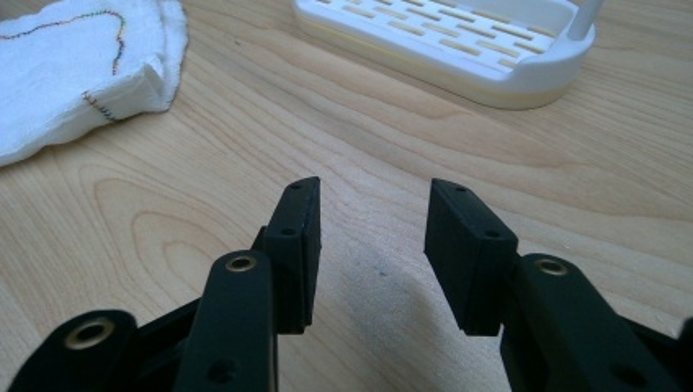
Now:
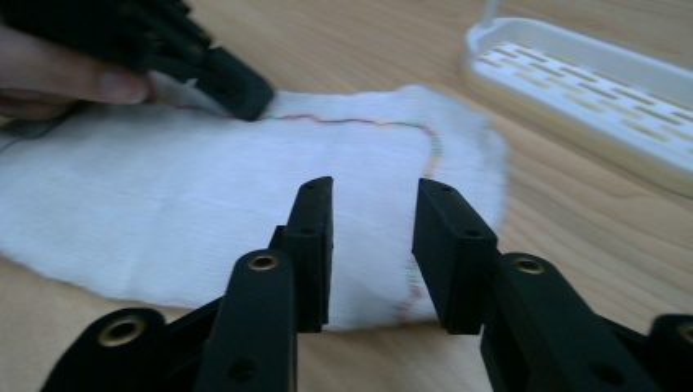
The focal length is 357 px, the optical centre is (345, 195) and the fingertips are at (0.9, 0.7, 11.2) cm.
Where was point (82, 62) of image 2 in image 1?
out of view
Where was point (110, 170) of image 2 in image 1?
out of view
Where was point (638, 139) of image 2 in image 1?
[453, 57]
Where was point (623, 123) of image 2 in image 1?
[442, 43]
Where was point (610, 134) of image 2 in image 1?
[426, 55]
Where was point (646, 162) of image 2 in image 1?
[460, 78]
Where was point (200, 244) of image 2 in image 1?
out of view
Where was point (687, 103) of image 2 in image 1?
[504, 16]
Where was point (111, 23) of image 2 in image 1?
out of view
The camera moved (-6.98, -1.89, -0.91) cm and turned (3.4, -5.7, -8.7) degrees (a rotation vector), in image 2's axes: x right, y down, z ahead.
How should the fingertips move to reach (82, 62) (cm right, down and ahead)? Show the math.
In image 1: out of view, so can't triangulate
Depth: about 16.5 cm
Right of the camera: about -12.3 cm
Down from the camera: about -6.2 cm
From the fingertips = (right, down, depth) - fingertips = (-12.3, -6.2, 16.5) - (0.9, 0.7, 11.2) = (-13.2, -6.9, 5.3) cm
Between the fingers? no
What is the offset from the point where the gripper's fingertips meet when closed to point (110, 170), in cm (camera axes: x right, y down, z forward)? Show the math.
In image 1: out of view, so can't triangulate
Depth: about 18.6 cm
Right of the camera: about -12.4 cm
Down from the camera: about -1.3 cm
From the fingertips = (right, down, depth) - fingertips = (-12.4, -1.3, 18.6) - (0.9, 0.7, 11.2) = (-13.3, -2.0, 7.4) cm
Between the fingers? no
